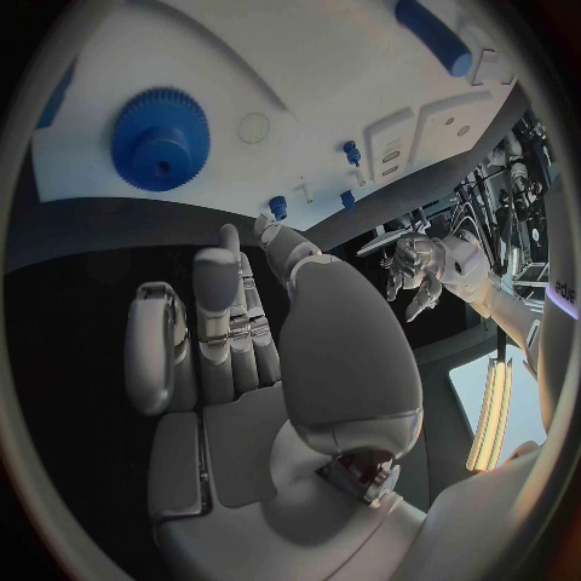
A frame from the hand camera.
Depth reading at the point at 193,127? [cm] about 6.7 cm
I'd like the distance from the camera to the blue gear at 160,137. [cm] about 5.4 cm
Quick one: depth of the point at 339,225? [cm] about 43.2 cm
